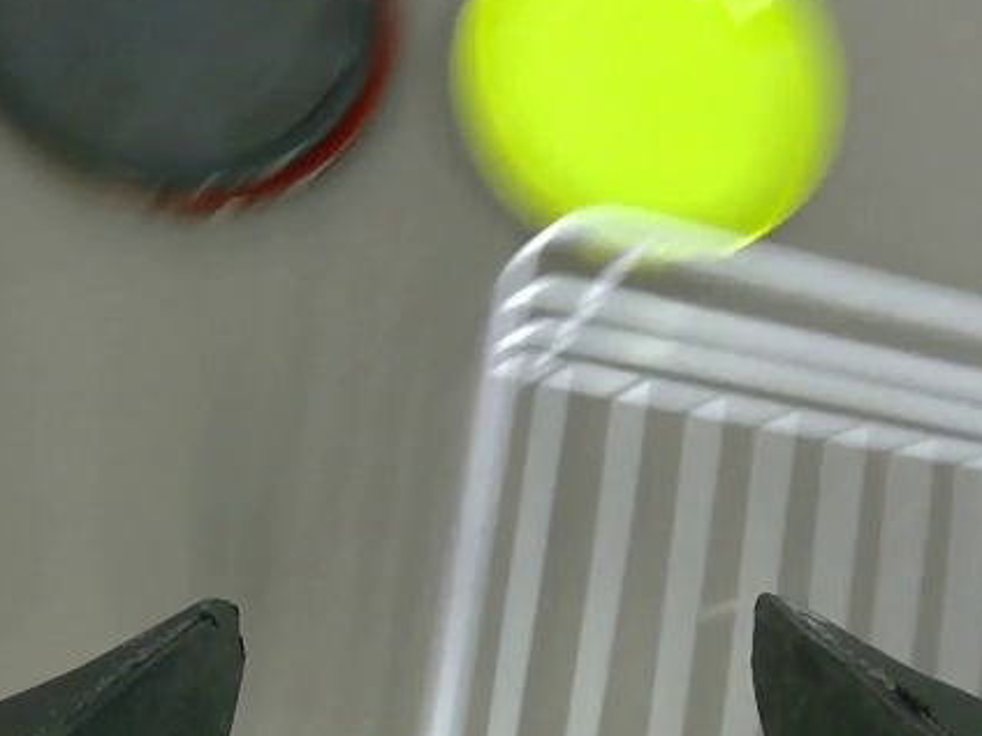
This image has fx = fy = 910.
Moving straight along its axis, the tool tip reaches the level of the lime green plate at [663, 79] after 29.1 centimetres.
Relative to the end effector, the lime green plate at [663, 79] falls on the right.
